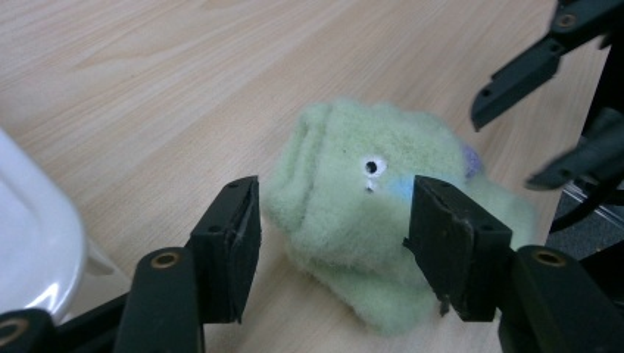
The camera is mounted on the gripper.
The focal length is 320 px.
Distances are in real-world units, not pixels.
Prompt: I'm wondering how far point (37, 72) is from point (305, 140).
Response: 6.0 in

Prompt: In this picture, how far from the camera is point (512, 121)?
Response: 8.6 in

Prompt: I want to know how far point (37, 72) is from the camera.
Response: 6.4 in

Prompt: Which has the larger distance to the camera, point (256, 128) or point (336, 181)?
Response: Point (256, 128)

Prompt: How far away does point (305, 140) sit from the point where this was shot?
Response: 4.7 in

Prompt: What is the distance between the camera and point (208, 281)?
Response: 2.6 in

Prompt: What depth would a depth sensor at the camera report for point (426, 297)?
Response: 4.8 in

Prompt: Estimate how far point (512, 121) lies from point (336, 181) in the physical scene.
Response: 7.0 in

